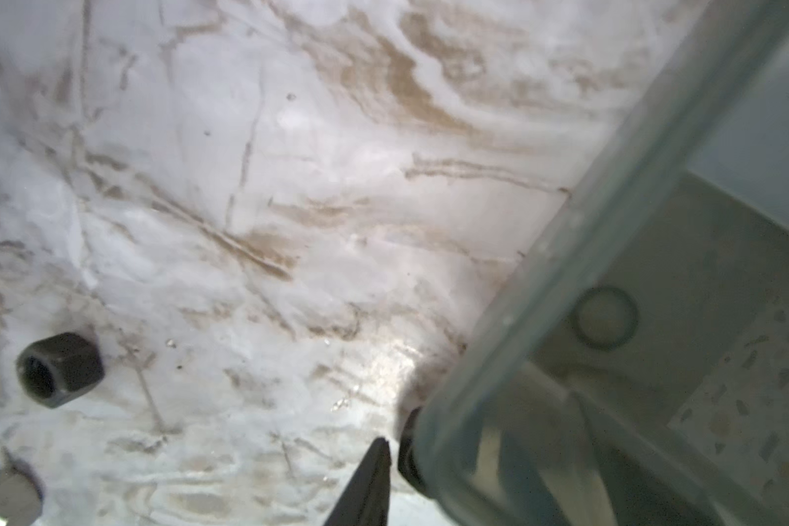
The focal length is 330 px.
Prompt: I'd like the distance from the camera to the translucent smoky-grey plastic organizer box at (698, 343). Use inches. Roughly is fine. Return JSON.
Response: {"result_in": 3}

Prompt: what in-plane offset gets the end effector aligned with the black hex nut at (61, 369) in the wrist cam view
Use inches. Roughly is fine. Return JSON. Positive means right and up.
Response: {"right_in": -5, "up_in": 0}

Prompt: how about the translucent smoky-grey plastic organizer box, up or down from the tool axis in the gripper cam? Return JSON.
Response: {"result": "up"}

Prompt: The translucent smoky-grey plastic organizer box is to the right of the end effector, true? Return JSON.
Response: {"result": true}

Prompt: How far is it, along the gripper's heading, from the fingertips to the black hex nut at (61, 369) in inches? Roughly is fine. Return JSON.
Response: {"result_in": 1}

